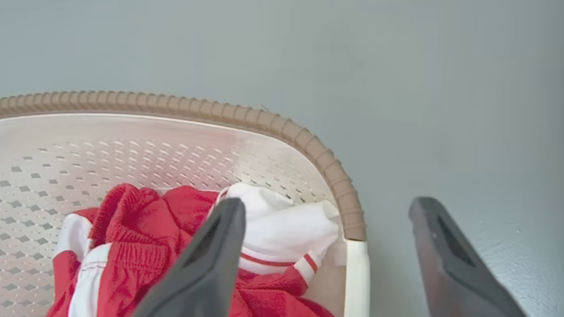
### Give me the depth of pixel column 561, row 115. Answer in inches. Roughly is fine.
11 in

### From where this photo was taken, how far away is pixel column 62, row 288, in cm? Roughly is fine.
32 cm

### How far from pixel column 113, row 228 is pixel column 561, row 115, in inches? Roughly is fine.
13 in

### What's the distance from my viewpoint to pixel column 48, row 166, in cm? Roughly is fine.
30 cm

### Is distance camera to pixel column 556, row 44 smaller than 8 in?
no

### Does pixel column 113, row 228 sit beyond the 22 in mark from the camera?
no

